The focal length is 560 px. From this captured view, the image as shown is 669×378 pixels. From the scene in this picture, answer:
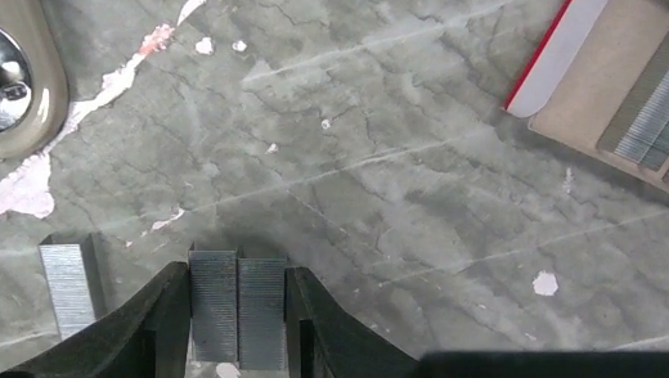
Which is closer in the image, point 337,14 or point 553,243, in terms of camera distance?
point 337,14

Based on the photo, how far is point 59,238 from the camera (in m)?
0.150

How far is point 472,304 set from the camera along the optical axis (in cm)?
16.3

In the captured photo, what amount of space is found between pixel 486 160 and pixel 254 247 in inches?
2.58

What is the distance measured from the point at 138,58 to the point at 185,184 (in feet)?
0.114

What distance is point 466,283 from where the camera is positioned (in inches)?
6.31

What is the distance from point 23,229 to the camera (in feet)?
0.488

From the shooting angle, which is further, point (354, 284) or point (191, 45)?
point (354, 284)

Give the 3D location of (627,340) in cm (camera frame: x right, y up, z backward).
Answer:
(8.2, -4.3, -16.9)

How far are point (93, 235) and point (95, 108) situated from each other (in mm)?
37

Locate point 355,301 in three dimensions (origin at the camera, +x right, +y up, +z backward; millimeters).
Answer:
(6, -32, -161)

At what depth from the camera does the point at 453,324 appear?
164 mm

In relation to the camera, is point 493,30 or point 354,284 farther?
point 354,284

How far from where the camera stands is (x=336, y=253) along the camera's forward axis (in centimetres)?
15.6

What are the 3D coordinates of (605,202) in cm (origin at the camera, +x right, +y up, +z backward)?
(6.9, -0.4, -15.4)

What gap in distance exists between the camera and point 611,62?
0.142m

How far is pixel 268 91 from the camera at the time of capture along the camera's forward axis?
140 millimetres

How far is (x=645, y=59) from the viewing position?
5.59 inches

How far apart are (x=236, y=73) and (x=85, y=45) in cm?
3.9

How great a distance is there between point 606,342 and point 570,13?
0.094 m

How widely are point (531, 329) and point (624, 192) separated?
4.5 cm
